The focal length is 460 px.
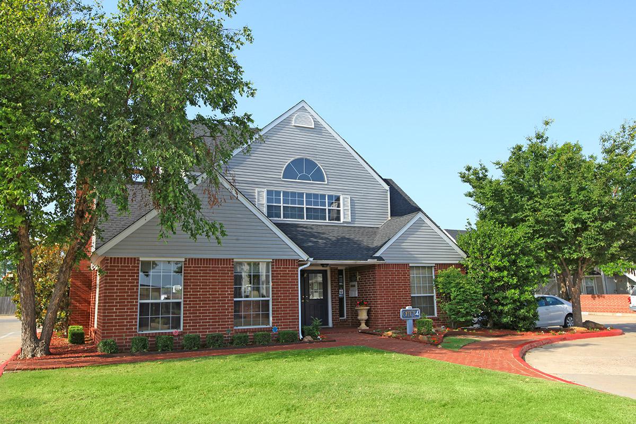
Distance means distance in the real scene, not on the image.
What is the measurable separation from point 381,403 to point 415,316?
9.17 meters

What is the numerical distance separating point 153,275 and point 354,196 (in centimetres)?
950

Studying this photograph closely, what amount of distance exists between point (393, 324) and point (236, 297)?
6.12 metres

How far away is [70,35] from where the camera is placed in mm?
11211

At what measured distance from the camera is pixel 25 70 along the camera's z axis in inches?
414

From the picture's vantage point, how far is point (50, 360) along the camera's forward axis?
37.0 ft

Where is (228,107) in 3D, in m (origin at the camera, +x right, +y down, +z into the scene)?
(-2.51, -2.92, 12.94)

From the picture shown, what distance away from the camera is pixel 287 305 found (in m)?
15.1

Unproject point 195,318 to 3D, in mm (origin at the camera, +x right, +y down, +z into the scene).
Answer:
(-3646, 3174, 13773)

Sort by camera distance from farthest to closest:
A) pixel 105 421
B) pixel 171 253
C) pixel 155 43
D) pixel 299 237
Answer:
pixel 299 237 > pixel 171 253 > pixel 155 43 > pixel 105 421

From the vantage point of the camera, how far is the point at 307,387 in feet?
25.7

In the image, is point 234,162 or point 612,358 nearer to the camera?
point 612,358

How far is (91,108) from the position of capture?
10.7m

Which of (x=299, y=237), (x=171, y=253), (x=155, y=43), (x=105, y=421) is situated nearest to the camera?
(x=105, y=421)

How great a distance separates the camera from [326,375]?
882cm

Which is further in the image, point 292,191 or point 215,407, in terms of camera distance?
point 292,191

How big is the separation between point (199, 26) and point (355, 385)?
9.20 meters

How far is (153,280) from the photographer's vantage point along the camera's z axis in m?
13.6

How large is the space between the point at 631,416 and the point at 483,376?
9.63ft

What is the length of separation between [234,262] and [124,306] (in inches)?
134

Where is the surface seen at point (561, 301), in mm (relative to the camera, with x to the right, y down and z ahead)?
(10140, 3740, 19297)

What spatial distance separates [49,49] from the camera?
1088cm

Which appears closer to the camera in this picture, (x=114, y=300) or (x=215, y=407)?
(x=215, y=407)
